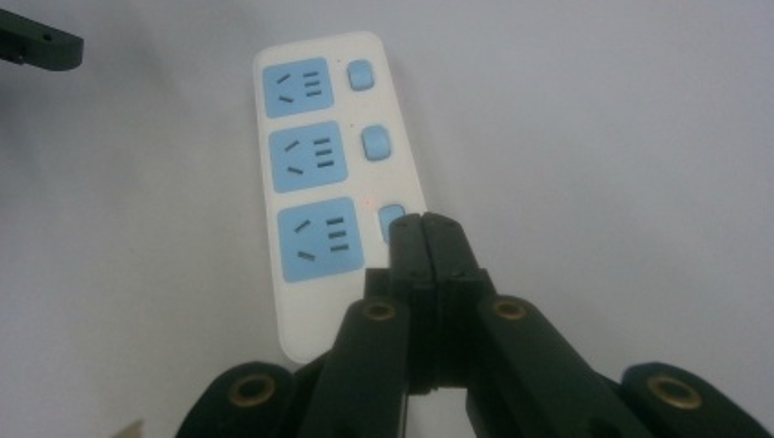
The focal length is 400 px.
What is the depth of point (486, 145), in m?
0.221
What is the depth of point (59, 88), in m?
0.241
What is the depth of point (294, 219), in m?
0.175
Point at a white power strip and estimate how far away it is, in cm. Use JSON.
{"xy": [336, 159], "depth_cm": 18.6}
